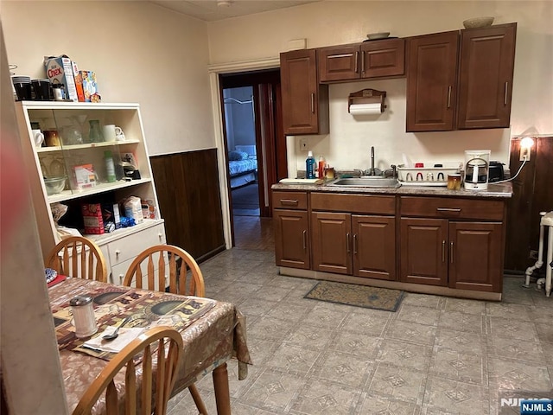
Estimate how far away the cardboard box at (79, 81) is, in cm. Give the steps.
Edge pixels: (75, 61), (82, 101)
Real size ≈ 28.4 cm
Size in pixels = √((82 − 75)² + (101 − 61)²) = 41 px
Focal length ≈ 400 px
Depth = focal length × real size / size in pixels = 400 × 28.4 / 41 = 277.1 cm
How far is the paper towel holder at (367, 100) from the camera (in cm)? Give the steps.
Edge pixels: (347, 101), (385, 101)
Real size ≈ 35.4 cm
Size in pixels = 385 − 347 = 38 px
Depth = focal length × real size / size in pixels = 400 × 35.4 / 38 = 372.6 cm
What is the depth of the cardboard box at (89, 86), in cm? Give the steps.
Edge pixels: (85, 70), (93, 102)
Real size ≈ 23.7 cm
Size in pixels = √((93 − 85)² + (102 − 70)²) = 33 px
Depth = focal length × real size / size in pixels = 400 × 23.7 / 33 = 287.3 cm
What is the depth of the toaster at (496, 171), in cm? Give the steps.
Edge pixels: (495, 160), (495, 182)
Real size ≈ 17.4 cm
Size in pixels = 182 − 160 = 22 px
Depth = focal length × real size / size in pixels = 400 × 17.4 / 22 = 316.4 cm
